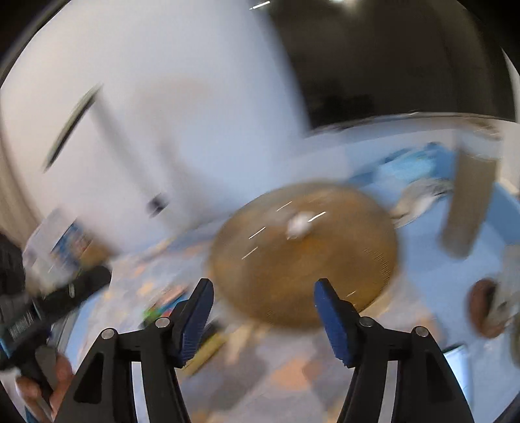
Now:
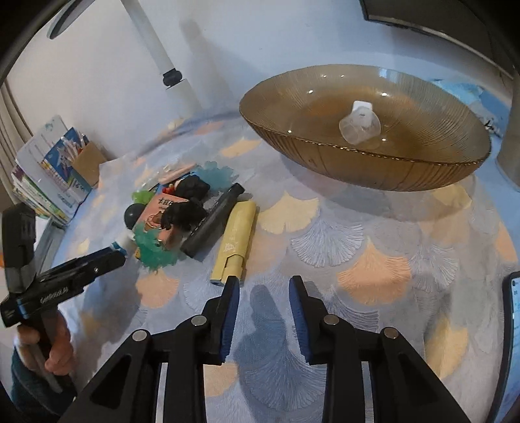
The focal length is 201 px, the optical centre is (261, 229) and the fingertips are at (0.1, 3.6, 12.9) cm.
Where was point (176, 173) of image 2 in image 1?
[172, 297]
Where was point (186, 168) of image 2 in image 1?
[178, 292]
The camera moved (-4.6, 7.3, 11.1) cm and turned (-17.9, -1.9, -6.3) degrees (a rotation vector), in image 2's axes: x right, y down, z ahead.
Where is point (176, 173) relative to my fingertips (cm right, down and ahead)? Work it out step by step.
In image 1: (172, 297)
Lens distortion: too large to triangulate
Estimated depth ~ 23.9 cm
Right of the camera ~ -11.2 cm
Down from the camera ~ -7.3 cm
From the fingertips = (right, down, depth) - fingertips = (-11.2, -7.3, 23.9) - (0.1, 3.6, 12.9) = (-11.3, -10.9, 11.0) cm
Between the fingers? no
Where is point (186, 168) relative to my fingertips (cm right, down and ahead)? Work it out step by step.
In image 1: (178, 292)
Lens distortion: too large to triangulate
Estimated depth ~ 24.7 cm
Right of the camera ~ -10.2 cm
Down from the camera ~ -8.2 cm
From the fingertips = (right, down, depth) - fingertips = (-10.2, -8.2, 24.7) - (0.1, 3.6, 12.9) = (-10.3, -11.8, 11.8) cm
Between the fingers? no
